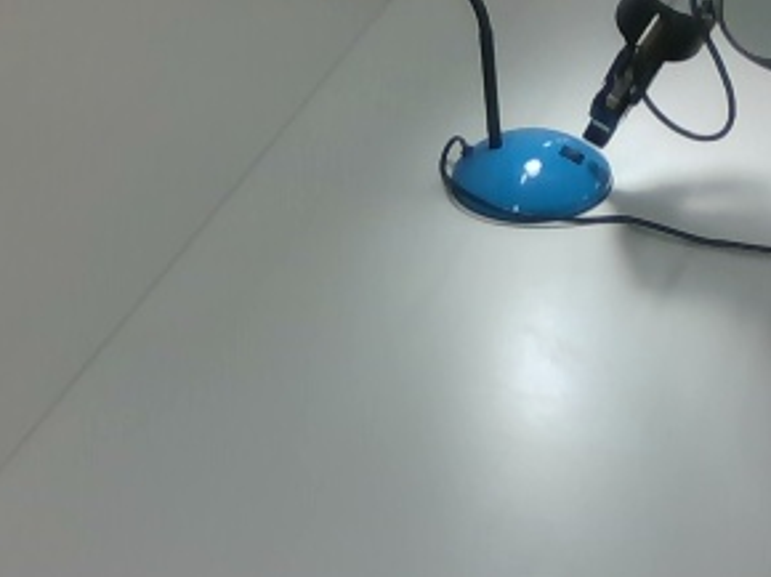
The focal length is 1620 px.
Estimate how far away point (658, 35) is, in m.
1.24
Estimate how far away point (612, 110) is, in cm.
127.9
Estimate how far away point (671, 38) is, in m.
1.24
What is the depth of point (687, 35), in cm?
124.1
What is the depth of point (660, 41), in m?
1.25
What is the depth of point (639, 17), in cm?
124.3
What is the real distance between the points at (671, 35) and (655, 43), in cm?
1.5
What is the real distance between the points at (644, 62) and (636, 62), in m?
0.006
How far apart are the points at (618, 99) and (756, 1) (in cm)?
22.3
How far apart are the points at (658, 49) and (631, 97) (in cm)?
7.3
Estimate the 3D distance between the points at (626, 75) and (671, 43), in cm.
4.7
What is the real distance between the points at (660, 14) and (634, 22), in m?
0.02
